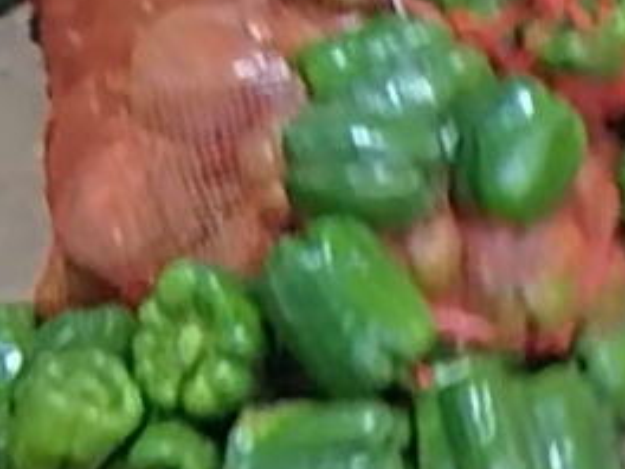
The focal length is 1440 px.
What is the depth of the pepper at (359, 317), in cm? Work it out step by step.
Edge pixels: (289, 235), (400, 381)
Real span ≈ 10.9 cm
Apparent span = √((400 − 289)² + (381 − 235)²) = 183 px
Distance from the camera = focal length × real span / apparent span = 1440 × 10.9 / 183 = 85.8 cm
